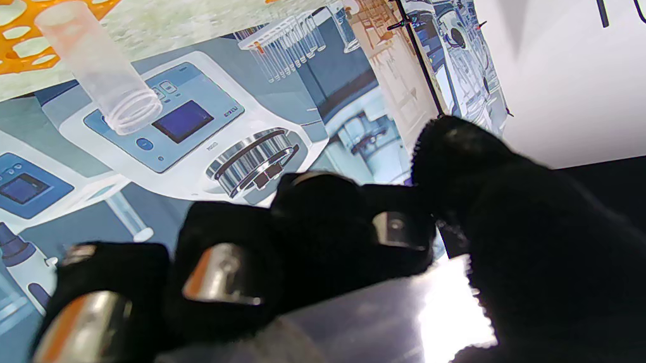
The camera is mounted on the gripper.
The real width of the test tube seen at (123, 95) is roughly 2.8cm.
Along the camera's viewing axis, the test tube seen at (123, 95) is 18.4cm out.
